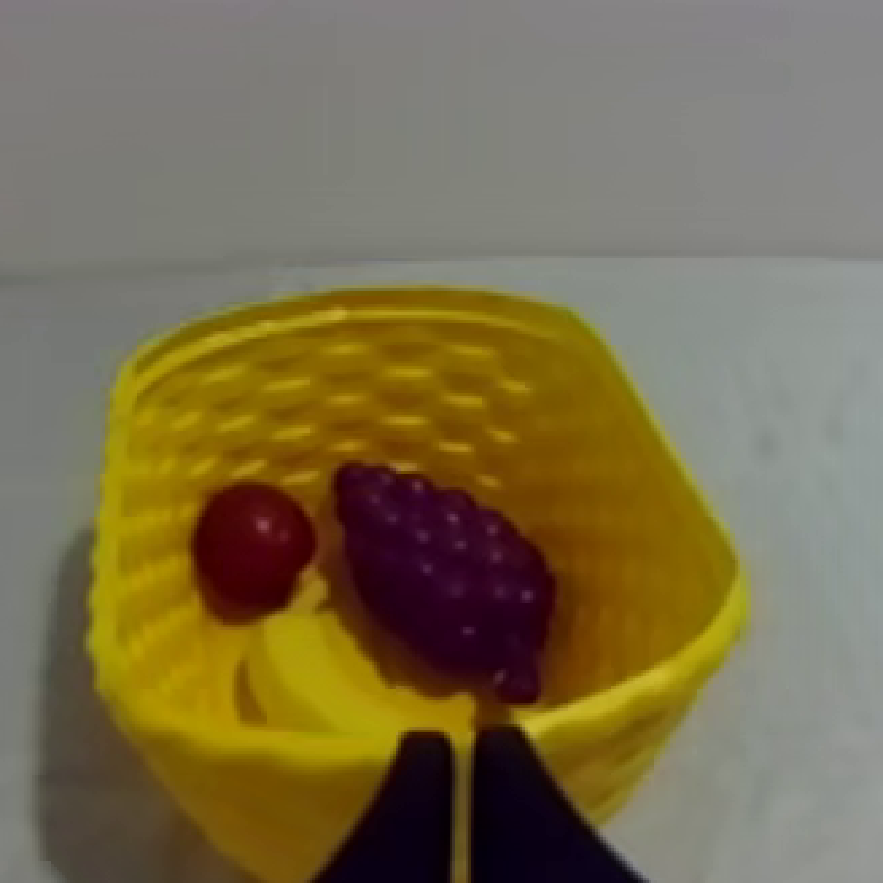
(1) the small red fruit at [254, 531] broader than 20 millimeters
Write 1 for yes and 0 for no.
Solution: 1
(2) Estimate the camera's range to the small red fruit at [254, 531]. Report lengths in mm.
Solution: I'd say 419 millimeters.
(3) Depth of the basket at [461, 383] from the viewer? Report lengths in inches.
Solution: About 17.6 inches.
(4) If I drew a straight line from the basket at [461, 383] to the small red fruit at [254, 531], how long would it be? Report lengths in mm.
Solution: Roughly 109 millimeters in a straight line.
